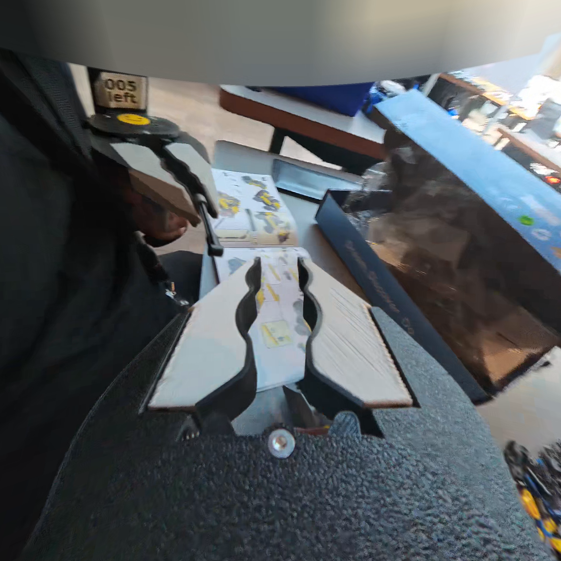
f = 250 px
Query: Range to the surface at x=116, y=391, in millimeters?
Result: 65 mm
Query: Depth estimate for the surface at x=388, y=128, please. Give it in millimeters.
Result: 322 mm
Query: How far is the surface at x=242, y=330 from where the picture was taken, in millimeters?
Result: 89 mm
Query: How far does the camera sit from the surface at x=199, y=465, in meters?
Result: 0.047 m
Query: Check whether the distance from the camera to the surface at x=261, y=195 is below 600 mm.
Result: yep
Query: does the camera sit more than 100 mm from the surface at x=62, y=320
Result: yep
